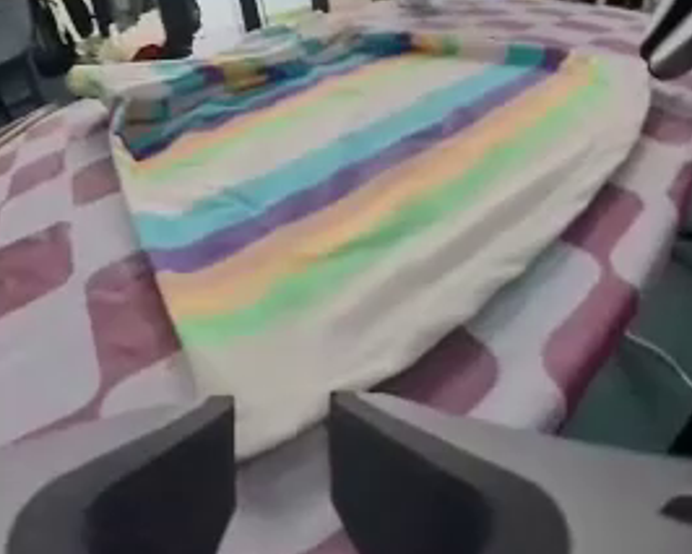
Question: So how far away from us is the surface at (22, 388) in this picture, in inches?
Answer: 5.7 in.

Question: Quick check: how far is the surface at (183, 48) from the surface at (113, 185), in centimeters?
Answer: 307.9 cm.

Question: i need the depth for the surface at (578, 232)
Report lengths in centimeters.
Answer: 18.5 cm.

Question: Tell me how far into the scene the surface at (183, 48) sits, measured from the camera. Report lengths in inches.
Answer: 101.4 in.

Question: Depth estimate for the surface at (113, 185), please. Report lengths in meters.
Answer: 0.265 m.

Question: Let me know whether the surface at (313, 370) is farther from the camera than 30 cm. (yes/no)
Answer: No.

